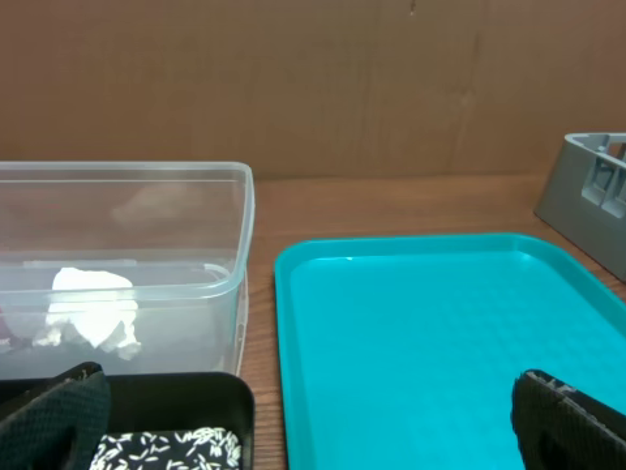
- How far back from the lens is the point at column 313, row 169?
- around 613 mm
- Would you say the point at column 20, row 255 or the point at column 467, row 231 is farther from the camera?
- the point at column 467, row 231
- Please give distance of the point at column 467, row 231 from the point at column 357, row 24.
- around 287 mm
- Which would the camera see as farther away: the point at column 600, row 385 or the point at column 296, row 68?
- the point at column 296, row 68
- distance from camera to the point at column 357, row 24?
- around 522 mm
